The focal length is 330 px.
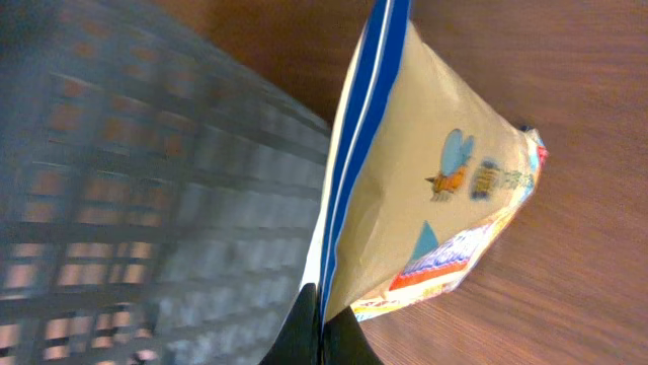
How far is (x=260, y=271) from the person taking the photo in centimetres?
26.1

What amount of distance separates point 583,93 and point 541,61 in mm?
38

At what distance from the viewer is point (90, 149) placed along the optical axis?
0.503ft

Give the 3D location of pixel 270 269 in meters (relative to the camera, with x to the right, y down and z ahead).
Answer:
(-0.044, 0.071, 0.269)

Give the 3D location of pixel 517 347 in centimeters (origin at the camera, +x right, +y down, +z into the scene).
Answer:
(13.0, 11.1, 22.0)

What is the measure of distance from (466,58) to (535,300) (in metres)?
0.193

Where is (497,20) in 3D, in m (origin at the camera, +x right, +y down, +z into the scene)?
(0.140, -0.131, 0.263)

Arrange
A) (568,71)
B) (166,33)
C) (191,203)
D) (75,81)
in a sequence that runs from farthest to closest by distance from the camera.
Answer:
1. (568,71)
2. (191,203)
3. (166,33)
4. (75,81)

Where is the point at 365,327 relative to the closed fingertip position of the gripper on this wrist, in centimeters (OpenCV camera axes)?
(3.8, 9.8, 20.2)

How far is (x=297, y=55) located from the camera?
16.54 inches

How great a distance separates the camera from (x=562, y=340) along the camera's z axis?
0.205 m

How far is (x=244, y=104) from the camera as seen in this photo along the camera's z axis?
21.7cm

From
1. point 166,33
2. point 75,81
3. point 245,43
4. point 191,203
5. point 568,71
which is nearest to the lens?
point 75,81

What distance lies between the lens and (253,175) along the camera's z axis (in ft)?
0.768

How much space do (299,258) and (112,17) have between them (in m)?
0.215

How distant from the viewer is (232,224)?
23.0 centimetres

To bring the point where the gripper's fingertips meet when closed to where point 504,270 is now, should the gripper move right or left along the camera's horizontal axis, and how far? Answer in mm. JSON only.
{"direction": "right", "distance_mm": 129}

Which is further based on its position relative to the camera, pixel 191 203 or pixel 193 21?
pixel 193 21

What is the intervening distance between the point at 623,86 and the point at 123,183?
11.83 inches

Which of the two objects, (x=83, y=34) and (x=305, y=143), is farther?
(x=305, y=143)

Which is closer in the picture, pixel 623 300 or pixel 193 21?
pixel 623 300

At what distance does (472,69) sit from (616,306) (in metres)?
0.191

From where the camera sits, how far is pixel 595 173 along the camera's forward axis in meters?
0.207

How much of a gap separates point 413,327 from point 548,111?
0.193 meters

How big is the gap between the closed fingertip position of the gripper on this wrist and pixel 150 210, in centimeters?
13.1

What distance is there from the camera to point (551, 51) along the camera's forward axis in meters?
0.234

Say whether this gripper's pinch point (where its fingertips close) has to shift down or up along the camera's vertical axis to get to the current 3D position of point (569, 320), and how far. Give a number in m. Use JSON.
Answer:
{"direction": "down", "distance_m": 0.053}
